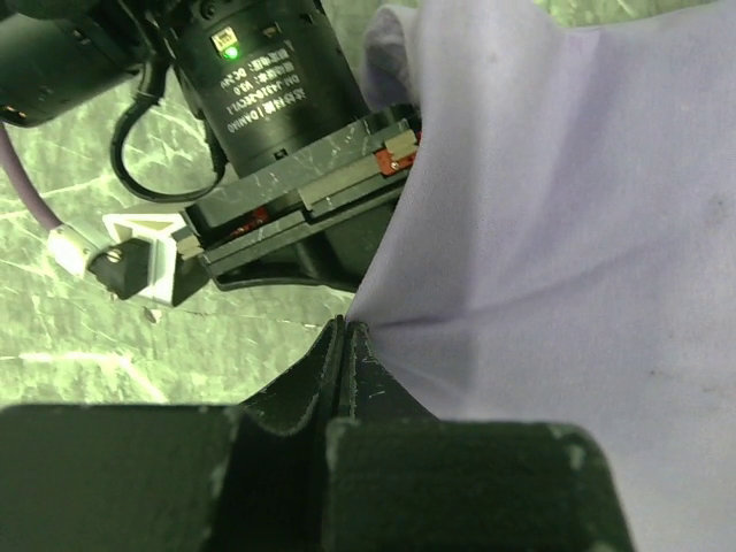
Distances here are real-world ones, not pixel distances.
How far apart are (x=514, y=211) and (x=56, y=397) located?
31.9cm

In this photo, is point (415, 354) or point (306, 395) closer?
point (306, 395)

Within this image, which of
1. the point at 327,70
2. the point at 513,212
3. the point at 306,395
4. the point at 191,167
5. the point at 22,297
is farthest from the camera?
the point at 22,297

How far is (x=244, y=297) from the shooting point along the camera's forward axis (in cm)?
24.9

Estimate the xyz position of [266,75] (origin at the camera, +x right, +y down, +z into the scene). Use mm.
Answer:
(-32, -65, 144)

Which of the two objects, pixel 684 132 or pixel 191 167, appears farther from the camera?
pixel 191 167

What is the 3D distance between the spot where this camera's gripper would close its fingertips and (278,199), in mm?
52

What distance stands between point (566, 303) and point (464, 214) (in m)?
0.059

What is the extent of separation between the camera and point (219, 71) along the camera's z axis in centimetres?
14.6

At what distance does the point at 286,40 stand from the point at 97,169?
7.61 inches

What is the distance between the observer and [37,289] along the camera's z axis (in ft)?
0.992

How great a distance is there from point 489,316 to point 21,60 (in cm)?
18.7

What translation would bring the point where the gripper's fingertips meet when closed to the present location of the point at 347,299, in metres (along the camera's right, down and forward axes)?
(-0.003, -0.007, 0.079)

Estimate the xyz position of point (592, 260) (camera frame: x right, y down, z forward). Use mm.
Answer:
(90, -7, 178)

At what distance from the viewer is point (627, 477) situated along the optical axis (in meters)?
0.190

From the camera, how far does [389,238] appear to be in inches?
6.28

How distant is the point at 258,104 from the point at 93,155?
0.616 feet

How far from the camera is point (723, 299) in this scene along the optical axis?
173mm

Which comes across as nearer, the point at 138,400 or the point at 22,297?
the point at 138,400

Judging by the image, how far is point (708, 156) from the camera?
169 millimetres

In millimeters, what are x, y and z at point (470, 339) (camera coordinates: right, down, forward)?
(43, 25, 184)

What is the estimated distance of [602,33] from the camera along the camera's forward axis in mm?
173

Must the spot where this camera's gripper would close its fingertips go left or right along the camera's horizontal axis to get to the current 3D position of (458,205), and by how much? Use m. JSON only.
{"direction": "right", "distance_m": 0.039}

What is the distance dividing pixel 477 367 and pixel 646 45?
14.1cm

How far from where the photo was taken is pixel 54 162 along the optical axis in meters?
0.287

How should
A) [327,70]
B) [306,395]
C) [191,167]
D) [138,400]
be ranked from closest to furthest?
[306,395], [327,70], [191,167], [138,400]

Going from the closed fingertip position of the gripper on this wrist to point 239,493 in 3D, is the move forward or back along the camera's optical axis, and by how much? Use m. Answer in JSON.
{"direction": "back", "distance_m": 0.111}
